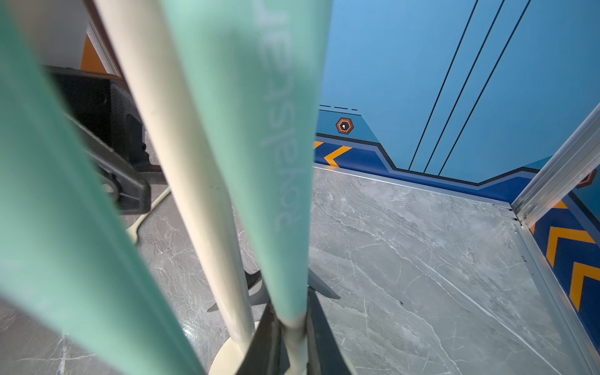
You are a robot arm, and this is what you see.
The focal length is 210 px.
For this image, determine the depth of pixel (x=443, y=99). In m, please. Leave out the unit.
0.457
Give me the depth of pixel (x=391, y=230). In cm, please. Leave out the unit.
45.5
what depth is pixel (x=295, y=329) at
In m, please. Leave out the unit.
0.078
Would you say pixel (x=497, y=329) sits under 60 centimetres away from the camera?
yes
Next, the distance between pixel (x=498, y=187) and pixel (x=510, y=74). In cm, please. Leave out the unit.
26.0
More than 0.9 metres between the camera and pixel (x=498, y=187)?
no
